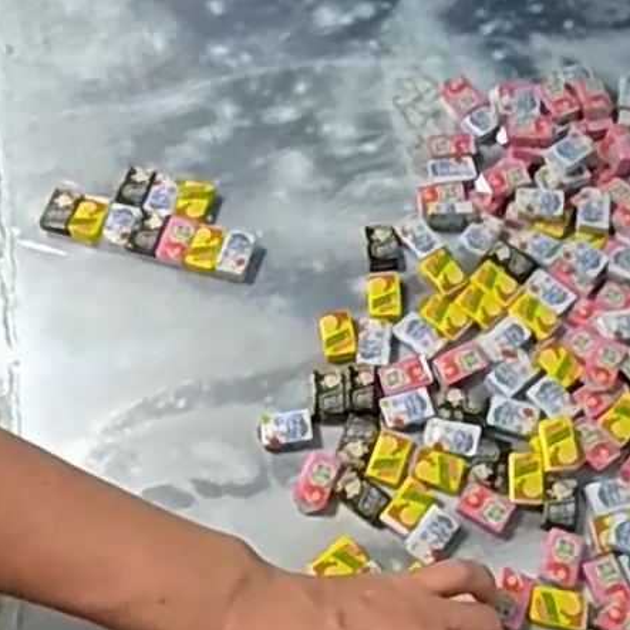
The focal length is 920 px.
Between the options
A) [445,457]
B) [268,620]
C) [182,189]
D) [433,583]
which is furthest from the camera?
[182,189]

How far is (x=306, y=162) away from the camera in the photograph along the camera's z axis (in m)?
0.556

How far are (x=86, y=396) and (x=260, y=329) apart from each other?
97mm

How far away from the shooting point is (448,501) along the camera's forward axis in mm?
450

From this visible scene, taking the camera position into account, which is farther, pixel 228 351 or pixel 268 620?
pixel 228 351

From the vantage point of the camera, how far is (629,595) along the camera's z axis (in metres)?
0.420

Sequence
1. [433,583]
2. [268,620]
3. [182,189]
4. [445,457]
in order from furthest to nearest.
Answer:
[182,189]
[445,457]
[433,583]
[268,620]

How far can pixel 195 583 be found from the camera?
0.354 meters

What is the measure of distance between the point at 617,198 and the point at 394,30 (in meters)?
0.185

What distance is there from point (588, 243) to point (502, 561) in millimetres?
185

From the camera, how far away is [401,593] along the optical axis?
15.14 inches

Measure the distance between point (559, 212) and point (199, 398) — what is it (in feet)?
0.741

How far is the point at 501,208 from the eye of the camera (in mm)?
526

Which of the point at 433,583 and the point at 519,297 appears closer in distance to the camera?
the point at 433,583

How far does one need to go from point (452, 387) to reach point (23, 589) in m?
0.230

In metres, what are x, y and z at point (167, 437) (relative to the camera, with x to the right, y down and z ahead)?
(-0.075, 0.063, 0.479)

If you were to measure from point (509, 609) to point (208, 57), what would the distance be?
0.381 metres

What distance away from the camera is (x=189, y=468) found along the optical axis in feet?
1.544

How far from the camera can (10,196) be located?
0.552 meters

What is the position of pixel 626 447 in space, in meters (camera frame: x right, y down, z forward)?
(0.158, 0.067, 0.454)

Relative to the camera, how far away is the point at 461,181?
1.752 feet

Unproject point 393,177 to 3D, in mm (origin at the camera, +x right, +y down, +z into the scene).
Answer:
(47, -82, 551)
